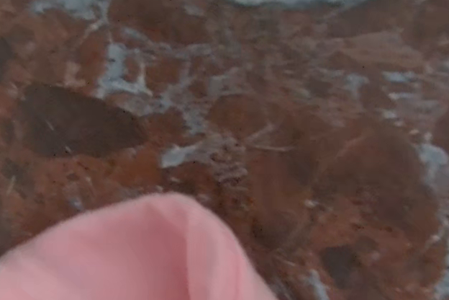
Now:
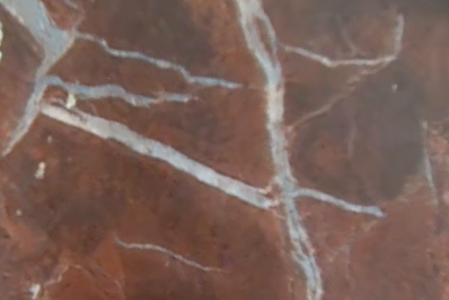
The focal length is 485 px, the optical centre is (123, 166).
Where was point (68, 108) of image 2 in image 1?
out of view
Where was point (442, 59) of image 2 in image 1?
out of view
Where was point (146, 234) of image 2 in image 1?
out of view
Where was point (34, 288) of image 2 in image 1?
out of view
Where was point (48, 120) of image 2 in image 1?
out of view
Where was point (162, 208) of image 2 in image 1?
out of view
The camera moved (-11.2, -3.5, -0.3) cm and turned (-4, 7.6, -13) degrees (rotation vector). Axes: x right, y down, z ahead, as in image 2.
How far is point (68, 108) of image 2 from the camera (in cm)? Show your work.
In image 1: out of view, so can't triangulate
Depth ≈ 9.1 cm
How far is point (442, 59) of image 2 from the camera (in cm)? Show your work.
In image 1: out of view, so can't triangulate
Depth ≈ 9.6 cm
